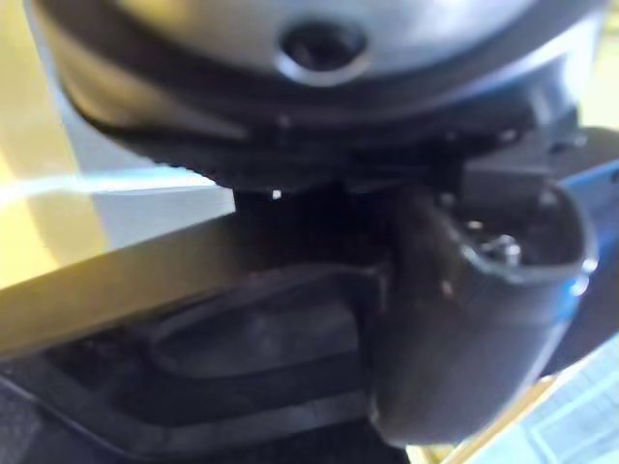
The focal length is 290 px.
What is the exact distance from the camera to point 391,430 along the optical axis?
0.07 meters

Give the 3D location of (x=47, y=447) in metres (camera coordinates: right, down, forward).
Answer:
(-0.097, 0.071, 0.098)

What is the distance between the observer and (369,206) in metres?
0.07

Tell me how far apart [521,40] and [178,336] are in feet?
0.35

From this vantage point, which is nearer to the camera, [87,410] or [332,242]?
[332,242]

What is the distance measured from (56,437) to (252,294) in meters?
0.09

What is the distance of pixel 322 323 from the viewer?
8.8 cm

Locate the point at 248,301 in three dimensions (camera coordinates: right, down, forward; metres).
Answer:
(-0.023, 0.017, 0.090)

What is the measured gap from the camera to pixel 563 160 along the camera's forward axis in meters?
0.06

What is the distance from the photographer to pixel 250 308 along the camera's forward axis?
3.52 inches

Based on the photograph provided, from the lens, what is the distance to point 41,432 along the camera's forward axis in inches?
3.75

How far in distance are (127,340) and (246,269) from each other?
0.06m

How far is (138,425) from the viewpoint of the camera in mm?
112

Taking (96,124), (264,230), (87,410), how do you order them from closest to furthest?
(96,124) → (264,230) → (87,410)

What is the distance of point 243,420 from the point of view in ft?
0.37

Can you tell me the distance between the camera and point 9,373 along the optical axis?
8.9cm

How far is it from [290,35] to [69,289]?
85 millimetres

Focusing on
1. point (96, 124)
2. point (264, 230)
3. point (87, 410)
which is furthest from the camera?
point (87, 410)

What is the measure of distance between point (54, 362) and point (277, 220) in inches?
3.57

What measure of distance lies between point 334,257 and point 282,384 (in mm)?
63

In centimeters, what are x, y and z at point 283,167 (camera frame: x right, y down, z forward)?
(-0.8, -1.6, 5.7)

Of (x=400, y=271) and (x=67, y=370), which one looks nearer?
(x=400, y=271)

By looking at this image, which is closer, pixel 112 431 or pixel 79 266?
pixel 79 266
